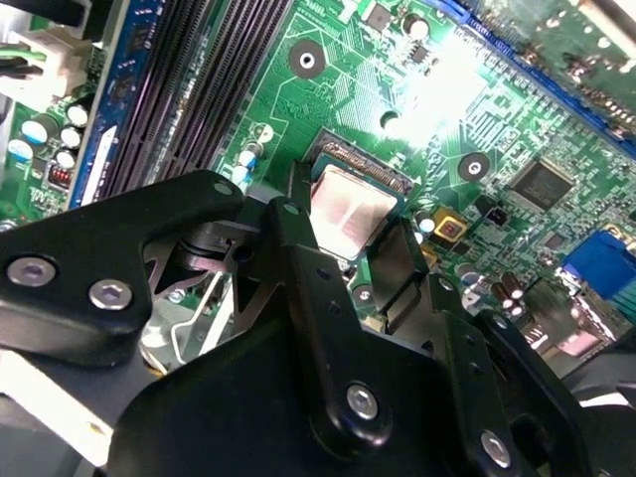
farthest of the point at (308,319) and the open socket seen at (363,162): The open socket seen at (363,162).
the green motherboard seen at (328,99) camera depth: 137 millimetres.
depth margin the cpu seen at (350,208) over the point at (309,349): 80 millimetres.
depth of the point at (449,356): 89 millimetres.
farther object (the point at (330,370) | the point at (157,167)): The point at (157,167).
farther from camera (the point at (149,249) vs the point at (509,59)): The point at (509,59).
